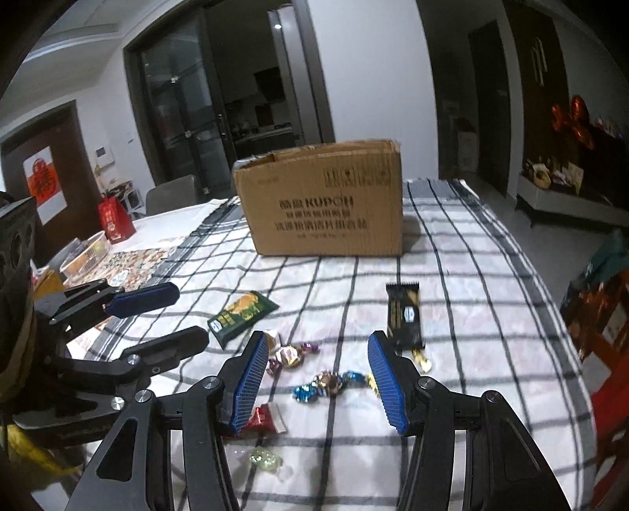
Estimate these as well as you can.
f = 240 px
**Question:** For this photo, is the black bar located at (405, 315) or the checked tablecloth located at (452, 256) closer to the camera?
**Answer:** the black bar

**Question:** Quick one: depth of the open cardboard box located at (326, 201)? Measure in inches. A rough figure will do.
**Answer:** 12 in

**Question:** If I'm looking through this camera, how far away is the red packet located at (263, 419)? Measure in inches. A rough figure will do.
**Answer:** 7 in

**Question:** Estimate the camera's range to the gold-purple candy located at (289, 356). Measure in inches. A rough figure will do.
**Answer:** 9 in

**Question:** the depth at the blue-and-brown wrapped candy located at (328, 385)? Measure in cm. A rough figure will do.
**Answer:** 19 cm

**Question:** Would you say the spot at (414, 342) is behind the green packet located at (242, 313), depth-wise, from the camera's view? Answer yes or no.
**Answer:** no

